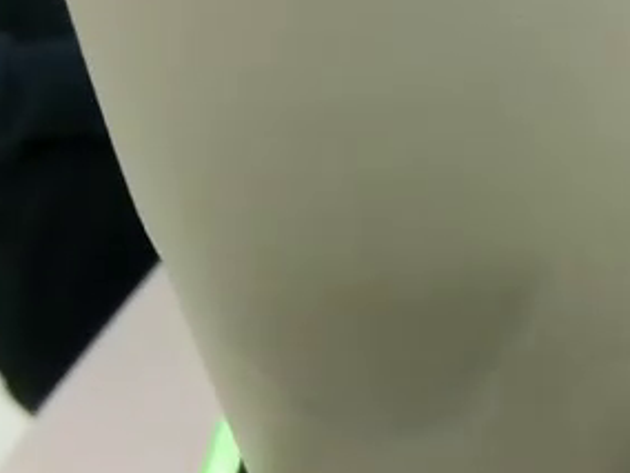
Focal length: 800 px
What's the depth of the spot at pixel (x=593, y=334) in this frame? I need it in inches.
2.6
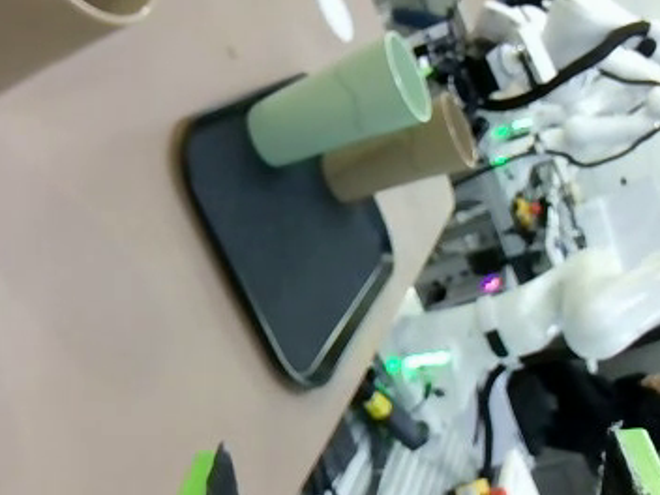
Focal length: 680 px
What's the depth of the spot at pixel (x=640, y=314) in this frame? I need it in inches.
37.5
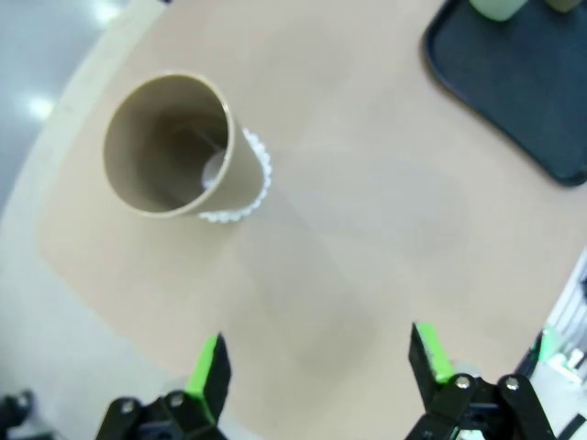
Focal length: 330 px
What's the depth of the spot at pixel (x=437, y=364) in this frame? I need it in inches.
3.9
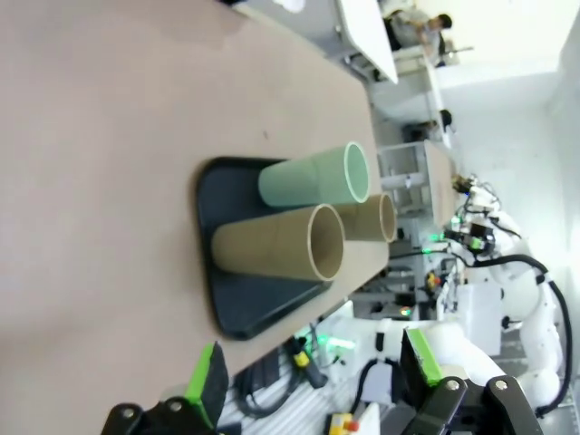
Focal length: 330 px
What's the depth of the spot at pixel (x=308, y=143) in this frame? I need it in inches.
26.2
